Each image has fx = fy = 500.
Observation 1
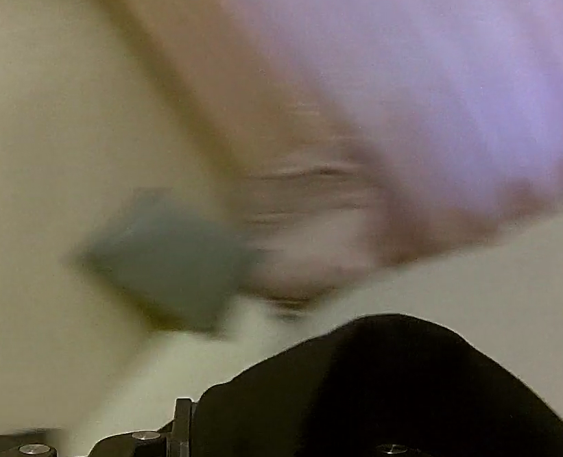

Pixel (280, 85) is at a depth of 1.62 m.
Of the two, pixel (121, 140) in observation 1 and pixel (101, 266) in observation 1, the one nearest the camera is pixel (101, 266) in observation 1.
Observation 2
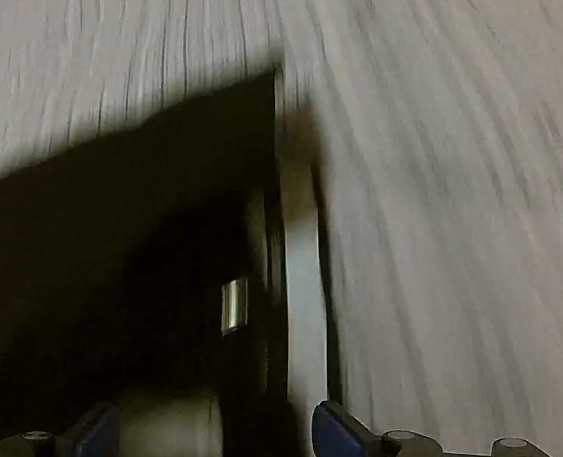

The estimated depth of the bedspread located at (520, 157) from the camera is 0.23 m.
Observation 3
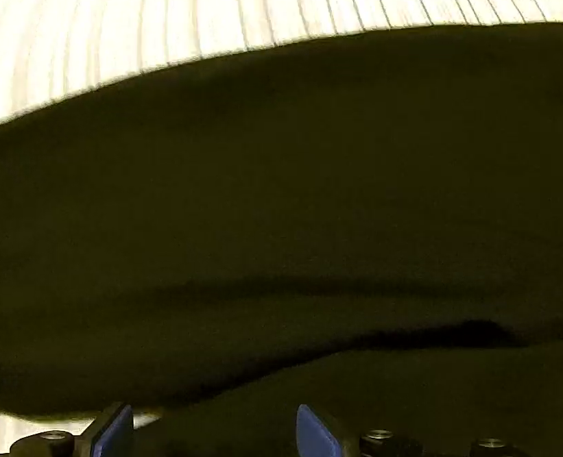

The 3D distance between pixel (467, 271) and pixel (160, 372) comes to 0.15 m.
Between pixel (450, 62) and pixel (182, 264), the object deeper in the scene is pixel (450, 62).
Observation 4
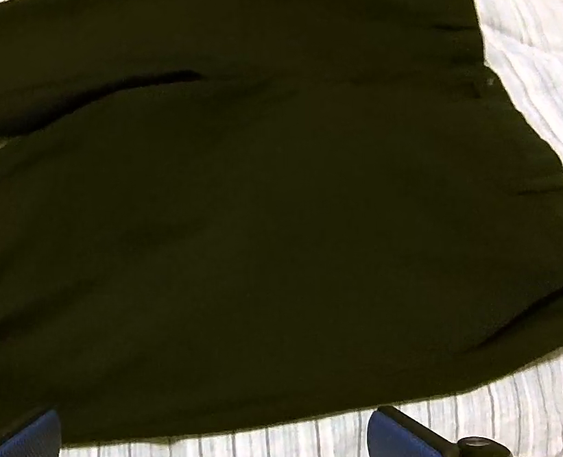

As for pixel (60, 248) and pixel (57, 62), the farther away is pixel (57, 62).
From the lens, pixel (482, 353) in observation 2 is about 0.20 m away.
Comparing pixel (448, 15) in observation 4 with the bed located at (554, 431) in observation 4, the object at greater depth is pixel (448, 15) in observation 4.
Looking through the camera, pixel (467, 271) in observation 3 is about 0.23 m away.
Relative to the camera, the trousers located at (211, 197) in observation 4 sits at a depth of 0.36 m.
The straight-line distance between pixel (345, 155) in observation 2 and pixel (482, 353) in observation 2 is 0.12 m.
